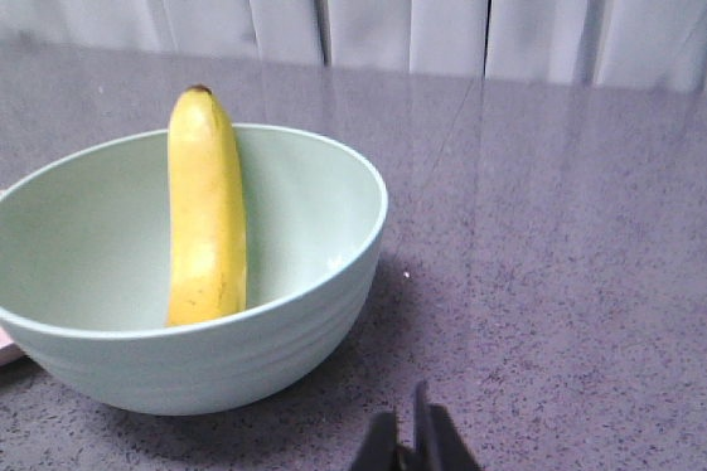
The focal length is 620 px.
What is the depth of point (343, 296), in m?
0.275
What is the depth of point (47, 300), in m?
0.321
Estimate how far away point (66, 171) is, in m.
0.346
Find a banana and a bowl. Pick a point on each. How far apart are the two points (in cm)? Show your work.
Banana: at (208, 217), depth ≈ 34.5 cm
Bowl: at (85, 244), depth ≈ 35.7 cm
Offset across the image ≈ 7.5 cm
Depth offset = 35.7 − 34.5 = 1.2 cm
Straight-line distance = √(offset across the image² + depth offset²) = √(7.5² + 1.2²) = 7.6 cm
